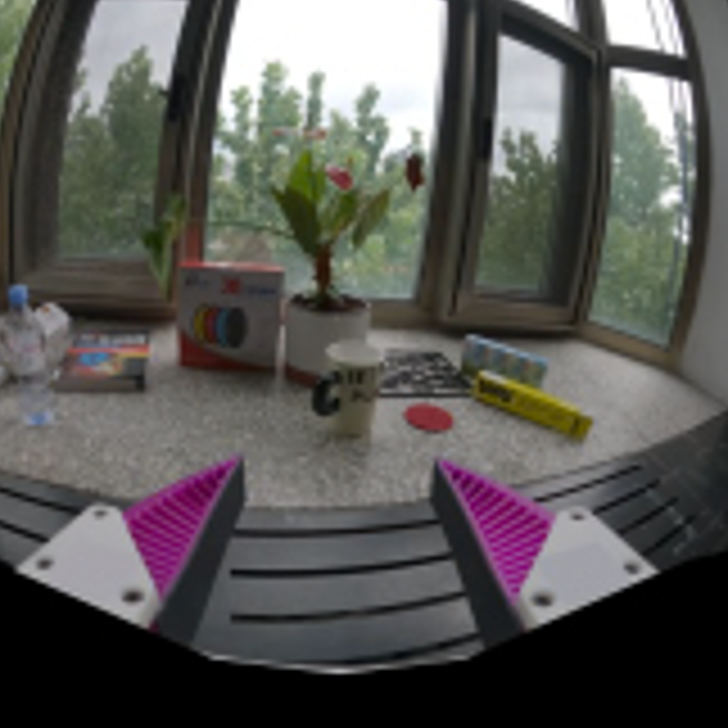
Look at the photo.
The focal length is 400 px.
(1) does the camera sit more than 320 mm from the plant @ (323, 241)
Solution: Yes
(2) What is the true 3D distance from the table @ (287, 431) to the plant @ (323, 241)? No need to be exact.
Solution: 361 mm
(3) Please report the distance between the lens and the table @ (287, 431). No need to be exact.
Solution: 609 mm
(4) Depth reading at the point at (418, 151)? No need to be exact.
Solution: 1022 mm
(5) How much distance separates the camera from the point at (395, 526)? No need to be exact.
Solution: 459 mm
(6) Camera distance of the point at (178, 359)? No need to be exact.
Solution: 746 mm
(7) By what amount is the point at (345, 97) deeper than the point at (119, 413)? No need to be exact.
Solution: 354 mm
(8) Estimate the distance between the camera and the point at (499, 246). No need to be exact.
Solution: 1196 mm
